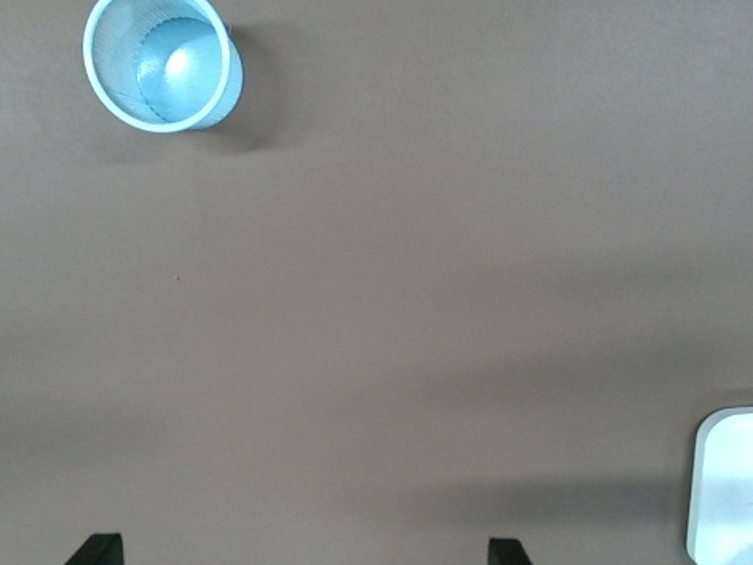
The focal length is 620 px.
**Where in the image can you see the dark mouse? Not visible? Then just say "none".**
none

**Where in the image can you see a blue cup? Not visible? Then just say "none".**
(163,56)

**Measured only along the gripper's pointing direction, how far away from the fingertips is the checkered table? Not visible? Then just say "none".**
none

